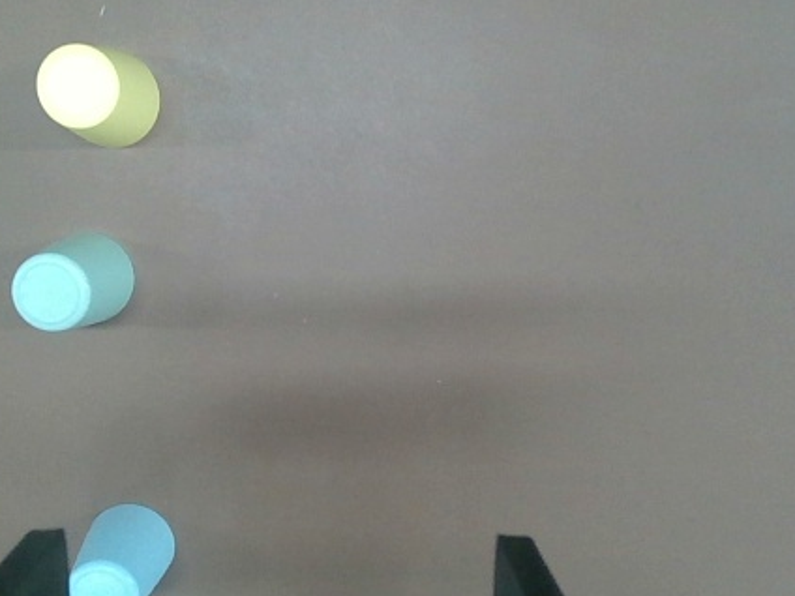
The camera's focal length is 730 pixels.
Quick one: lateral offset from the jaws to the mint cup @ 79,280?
left: 16.5 cm
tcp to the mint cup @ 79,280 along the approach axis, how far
approx. 34.8 cm
